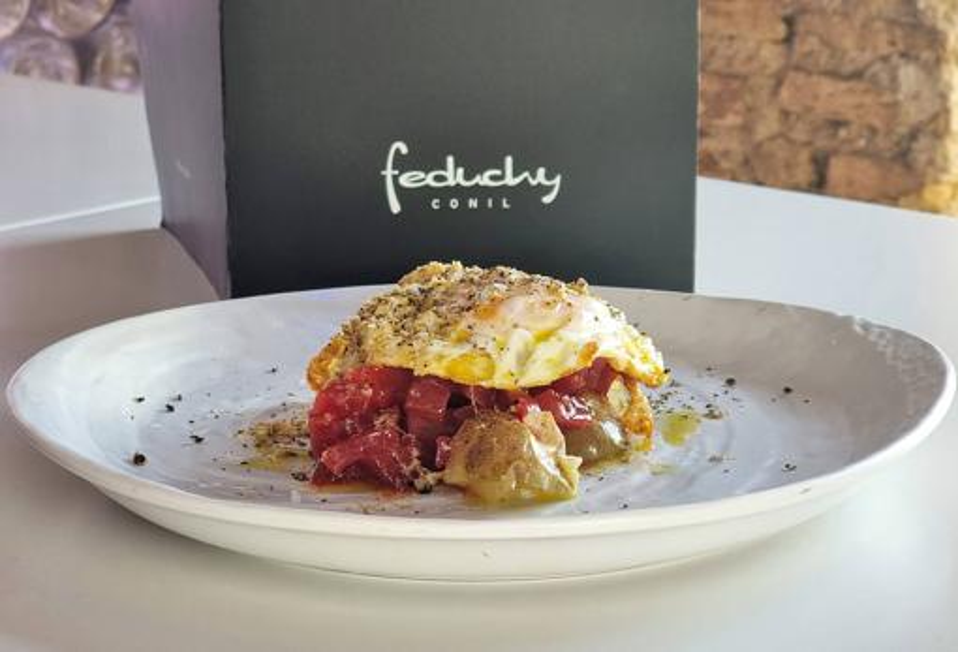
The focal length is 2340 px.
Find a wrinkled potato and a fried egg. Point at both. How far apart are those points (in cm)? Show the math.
Wrinkled potato: pixel (511, 459), depth ≈ 65.7 cm
Fried egg: pixel (489, 329), depth ≈ 70.2 cm
Offset across the image ≈ 3.7 cm
Depth offset = 70.2 - 65.7 = 4.5 cm
Straight-line distance = √(offset across the image² + depth offset²) = √(3.7² + 4.5²) = 5.8 cm
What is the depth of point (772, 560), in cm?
63.0
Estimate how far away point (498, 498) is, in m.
0.656
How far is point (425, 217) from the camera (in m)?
0.866
